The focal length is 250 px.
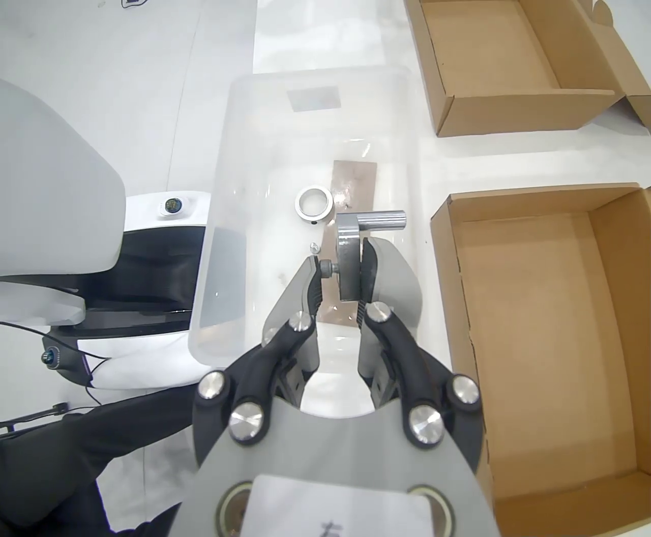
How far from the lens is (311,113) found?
304 mm

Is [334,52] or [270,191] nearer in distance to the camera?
[270,191]

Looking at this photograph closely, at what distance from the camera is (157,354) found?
0.66 metres

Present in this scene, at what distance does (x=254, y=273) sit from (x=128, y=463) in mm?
1262

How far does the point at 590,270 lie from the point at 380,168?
28.3 cm

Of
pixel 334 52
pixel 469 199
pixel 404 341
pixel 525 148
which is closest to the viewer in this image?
pixel 404 341

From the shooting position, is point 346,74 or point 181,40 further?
point 181,40

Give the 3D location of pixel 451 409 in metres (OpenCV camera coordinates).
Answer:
(0.032, 0.042, 0.064)

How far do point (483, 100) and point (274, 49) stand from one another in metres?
0.34

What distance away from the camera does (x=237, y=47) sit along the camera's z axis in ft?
4.23

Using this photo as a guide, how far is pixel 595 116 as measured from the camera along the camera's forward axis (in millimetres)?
297

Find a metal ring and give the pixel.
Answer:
(313, 203)

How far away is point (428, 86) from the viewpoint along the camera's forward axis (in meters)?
0.33

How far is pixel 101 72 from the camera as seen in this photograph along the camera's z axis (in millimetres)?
1318

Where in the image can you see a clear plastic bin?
[229, 152]

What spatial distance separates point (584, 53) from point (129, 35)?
89.18 inches

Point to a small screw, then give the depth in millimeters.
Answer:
(315,248), 308 millimeters

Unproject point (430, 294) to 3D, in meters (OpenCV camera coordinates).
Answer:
(0.116, 0.047, 0.288)

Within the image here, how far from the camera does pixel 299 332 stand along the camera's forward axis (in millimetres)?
85

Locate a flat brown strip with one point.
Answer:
[356,175]

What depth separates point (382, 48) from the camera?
37.8cm
